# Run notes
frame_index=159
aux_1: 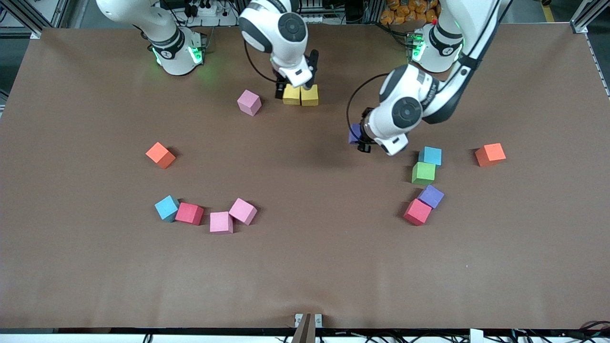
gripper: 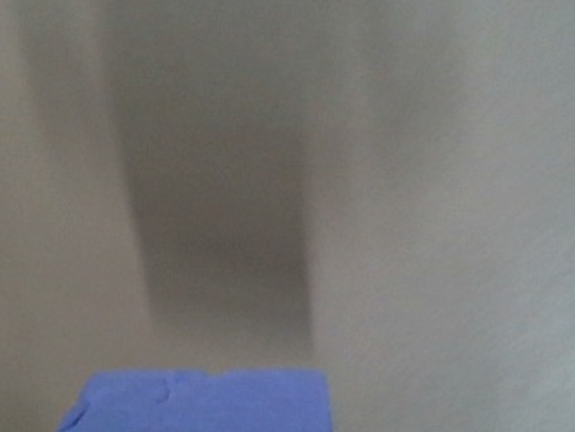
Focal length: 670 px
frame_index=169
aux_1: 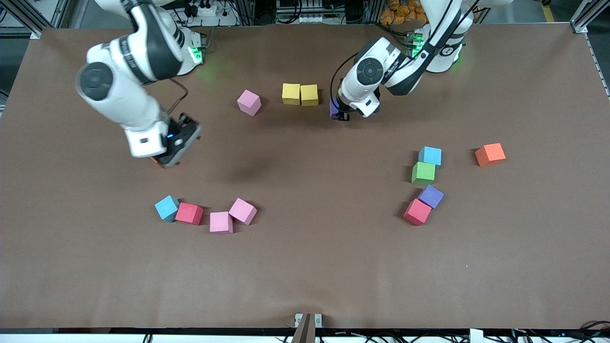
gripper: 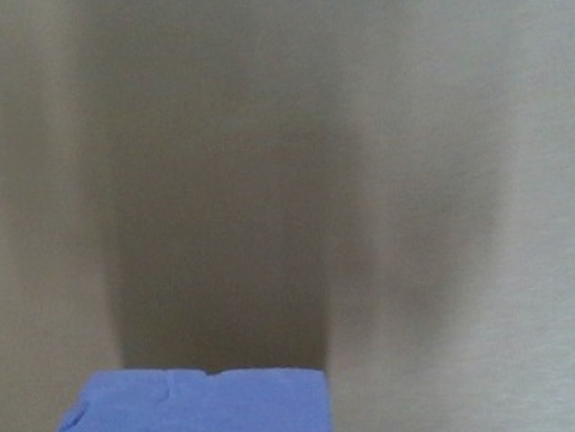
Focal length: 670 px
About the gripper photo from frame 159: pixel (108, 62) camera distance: 23.7 cm
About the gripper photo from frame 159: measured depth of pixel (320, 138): 22.6 cm
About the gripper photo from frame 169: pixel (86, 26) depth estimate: 18.7 cm
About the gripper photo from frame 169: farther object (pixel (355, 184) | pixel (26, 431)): Pixel (26, 431)
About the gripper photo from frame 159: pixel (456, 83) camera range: 21.2 cm
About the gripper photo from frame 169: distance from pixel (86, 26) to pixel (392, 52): 8.4 cm
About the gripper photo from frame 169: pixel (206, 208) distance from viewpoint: 18.7 cm
